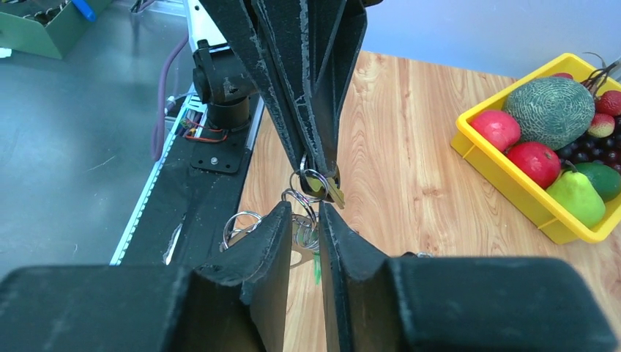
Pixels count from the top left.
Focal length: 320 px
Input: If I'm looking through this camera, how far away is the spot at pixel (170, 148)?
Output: 0.465 m
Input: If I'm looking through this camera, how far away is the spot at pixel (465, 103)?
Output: 0.605 m
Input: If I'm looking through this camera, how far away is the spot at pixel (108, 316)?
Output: 0.031 m
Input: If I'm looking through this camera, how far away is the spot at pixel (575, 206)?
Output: 0.422 m
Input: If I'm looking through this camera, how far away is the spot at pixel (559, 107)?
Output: 0.464 m
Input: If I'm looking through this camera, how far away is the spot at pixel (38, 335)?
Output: 0.030 m
